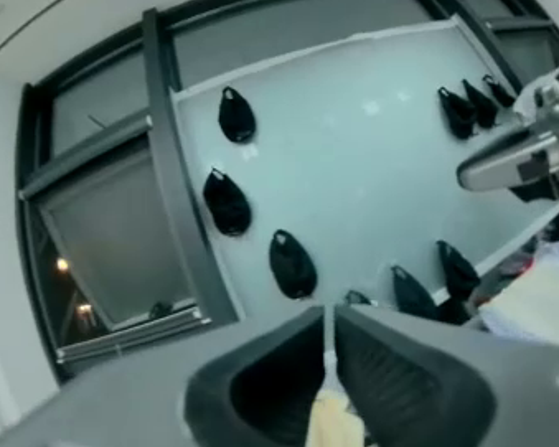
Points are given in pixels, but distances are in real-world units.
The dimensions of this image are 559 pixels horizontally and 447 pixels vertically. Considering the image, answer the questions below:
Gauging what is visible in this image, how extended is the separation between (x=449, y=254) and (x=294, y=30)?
1187 mm

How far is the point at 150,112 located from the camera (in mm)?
811

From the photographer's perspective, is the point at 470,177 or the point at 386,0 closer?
the point at 470,177

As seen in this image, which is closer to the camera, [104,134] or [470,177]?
[470,177]

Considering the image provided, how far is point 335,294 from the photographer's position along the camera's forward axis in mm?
865

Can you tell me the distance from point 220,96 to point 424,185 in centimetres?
87.4

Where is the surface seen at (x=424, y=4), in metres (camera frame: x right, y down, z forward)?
(0.791, -1.237, 0.929)

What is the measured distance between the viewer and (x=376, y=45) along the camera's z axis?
2.850 ft

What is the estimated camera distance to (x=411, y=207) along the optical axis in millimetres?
855

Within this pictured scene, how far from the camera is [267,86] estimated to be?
0.884 m

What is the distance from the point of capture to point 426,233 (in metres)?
0.851

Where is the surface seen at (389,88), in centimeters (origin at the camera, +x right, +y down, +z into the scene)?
(44.7, -55.4, 86.3)

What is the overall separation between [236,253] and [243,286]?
0.383 feet

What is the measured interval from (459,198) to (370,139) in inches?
17.58

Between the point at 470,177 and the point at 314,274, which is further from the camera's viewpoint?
the point at 314,274

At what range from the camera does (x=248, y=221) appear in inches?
34.15

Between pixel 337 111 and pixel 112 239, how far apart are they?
1046 mm

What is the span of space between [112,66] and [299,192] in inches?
43.59

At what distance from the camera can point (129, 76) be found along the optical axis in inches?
38.57

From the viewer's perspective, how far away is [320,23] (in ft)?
3.100

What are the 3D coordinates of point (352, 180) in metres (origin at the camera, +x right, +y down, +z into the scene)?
(0.262, -0.153, 0.866)
